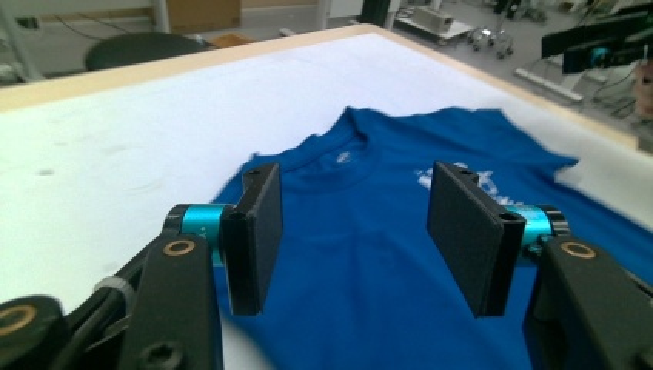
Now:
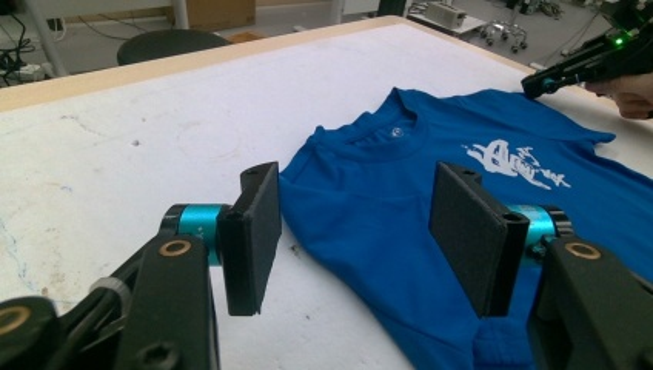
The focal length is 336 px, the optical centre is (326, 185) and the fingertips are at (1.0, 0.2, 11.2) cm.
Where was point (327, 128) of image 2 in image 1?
[267, 153]
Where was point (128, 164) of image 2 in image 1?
[30, 197]
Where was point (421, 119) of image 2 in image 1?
[373, 142]
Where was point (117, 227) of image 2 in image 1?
out of view
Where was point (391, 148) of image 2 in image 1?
[335, 177]
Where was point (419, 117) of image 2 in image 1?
[371, 140]
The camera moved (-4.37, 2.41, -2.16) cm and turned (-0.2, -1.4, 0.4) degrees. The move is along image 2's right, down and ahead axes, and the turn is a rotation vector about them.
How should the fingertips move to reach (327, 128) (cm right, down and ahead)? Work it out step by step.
In image 1: (267, 153)
Lens distortion: small
Corrected for the turn = (267, 153) rotated by (0.2, 1.4, -0.4) degrees = (275, 152)
Parallax in x = 275 - 327 = -52 px
Pixels from centre = 275 - 326 = -51 px
Depth = (focal length × move right - pixels from centre × move ahead) / parallax = (336 × (-4.37) - (-51) × (-2.16)) / (-52) = (-1468.32 - 110.16) / (-52) = -1578.48 / (-52) = 30.4 cm
Right of the camera = (x - centre x) × depth / focal length = (327 - 326) × 30.4 / 336 = 0.1 cm
Down from the camera = (y - centre y) × depth / focal length = (128 - 185) × 30.4 / 336 = -5.2 cm
Offset = (right, down, depth) - fingertips = (0.1, -5.2, 30.4) - (1.0, 0.2, 11.2) = (-0.9, -5.4, 19.2) cm
Is that point where the fingertips would close? no
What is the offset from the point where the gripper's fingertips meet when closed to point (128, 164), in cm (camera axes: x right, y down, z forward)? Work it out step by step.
In image 1: (30, 197)
Lens distortion: small
Corrected for the turn = (30, 197) rotated by (0.2, 1.4, -0.4) degrees = (44, 198)
Parallax in x = 44 - 128 = -84 px
Pixels from centre = 44 - 326 = -282 px
Depth = (focal length × move right - pixels from centre × move ahead) / parallax = (336 × (-4.37) - (-282) × (-2.16)) / (-84) = (-1468.32 - 609.12) / (-84) = -2077.44 / (-84) = 24.7 cm
Right of the camera ≈ -14.7 cm
Down from the camera ≈ -1.6 cm
Offset = (right, down, depth) - fingertips = (-14.7, -1.6, 24.7) - (1.0, 0.2, 11.2) = (-15.7, -1.8, 13.5) cm
Is that point where the fingertips would close? no
